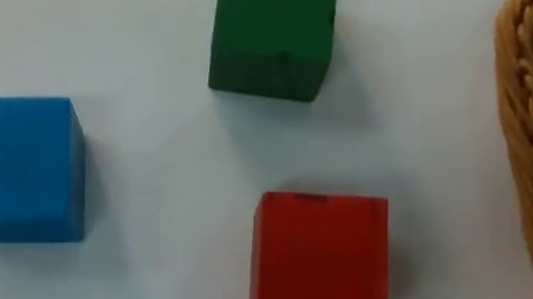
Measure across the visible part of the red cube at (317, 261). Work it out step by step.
Actual span ~ 5.1 cm
Edge pixels: (253, 258), (388, 266)
Span in pixels = sqrt((388 - 253)**2 + (266 - 258)**2) = 135 px
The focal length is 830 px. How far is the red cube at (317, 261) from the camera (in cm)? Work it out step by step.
Distance = focal length * actual span / span in pixels = 830 * 5.1 / 135 = 31.4 cm
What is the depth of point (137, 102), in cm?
37.6
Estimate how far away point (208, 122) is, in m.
0.375
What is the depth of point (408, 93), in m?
0.381
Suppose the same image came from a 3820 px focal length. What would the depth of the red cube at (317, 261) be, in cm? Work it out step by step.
Distance = focal length * actual span / span in pixels = 3820 * 5.1 / 135 = 144.3 cm
